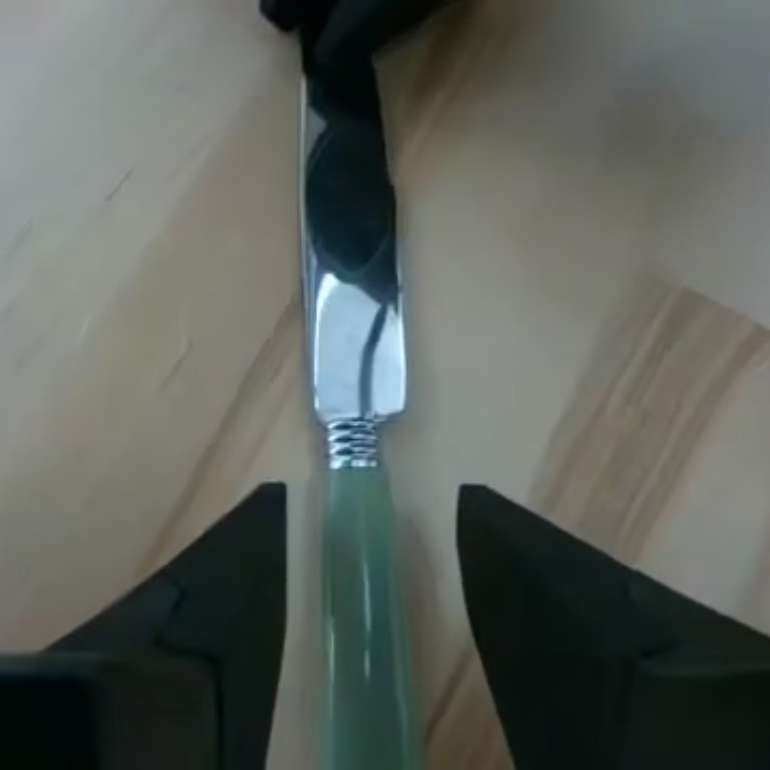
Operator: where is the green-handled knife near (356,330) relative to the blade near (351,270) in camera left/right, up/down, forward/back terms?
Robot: right 0.1 centimeters, then down 1.2 centimeters, then back 0.3 centimeters
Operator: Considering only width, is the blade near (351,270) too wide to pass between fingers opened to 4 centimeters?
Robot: no
